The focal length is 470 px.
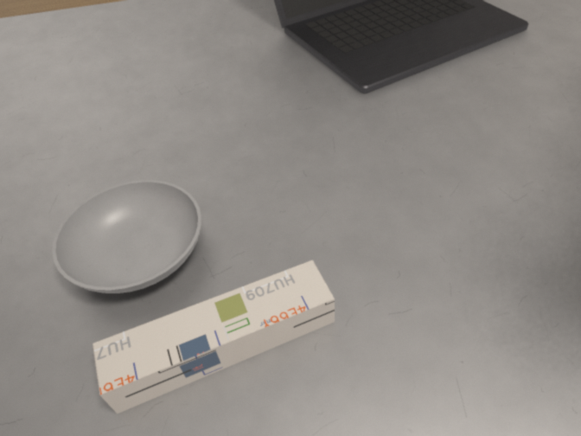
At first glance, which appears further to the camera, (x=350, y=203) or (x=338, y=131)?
(x=338, y=131)

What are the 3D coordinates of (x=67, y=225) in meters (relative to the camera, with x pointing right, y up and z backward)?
(-0.212, -0.007, -0.464)

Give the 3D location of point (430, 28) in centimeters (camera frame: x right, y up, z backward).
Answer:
(21.9, 29.5, -72.4)

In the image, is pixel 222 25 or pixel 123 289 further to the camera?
pixel 222 25

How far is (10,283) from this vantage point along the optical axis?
46.1 cm

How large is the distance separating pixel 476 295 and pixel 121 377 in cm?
29.9

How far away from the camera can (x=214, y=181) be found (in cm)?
53.8

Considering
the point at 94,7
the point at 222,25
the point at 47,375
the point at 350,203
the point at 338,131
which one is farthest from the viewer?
the point at 94,7

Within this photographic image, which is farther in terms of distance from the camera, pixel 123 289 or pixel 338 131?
pixel 338 131

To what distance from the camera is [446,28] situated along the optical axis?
72.1 cm

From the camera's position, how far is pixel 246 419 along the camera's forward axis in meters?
0.357

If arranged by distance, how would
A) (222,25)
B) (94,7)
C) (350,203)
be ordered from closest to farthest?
(350,203), (222,25), (94,7)

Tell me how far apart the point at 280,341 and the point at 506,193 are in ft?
0.954

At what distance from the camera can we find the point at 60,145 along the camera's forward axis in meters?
0.600

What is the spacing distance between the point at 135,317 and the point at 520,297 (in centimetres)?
34.2

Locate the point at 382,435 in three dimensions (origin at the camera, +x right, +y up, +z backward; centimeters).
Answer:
(6.7, -15.9, -34.0)

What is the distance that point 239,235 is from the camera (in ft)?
1.576

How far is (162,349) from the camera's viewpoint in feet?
1.180

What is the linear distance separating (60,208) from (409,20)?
578 millimetres

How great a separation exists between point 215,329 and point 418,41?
1.781 ft

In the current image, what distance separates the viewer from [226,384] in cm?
37.7

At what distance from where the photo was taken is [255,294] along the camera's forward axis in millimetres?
386

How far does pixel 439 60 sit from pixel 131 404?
58.1cm
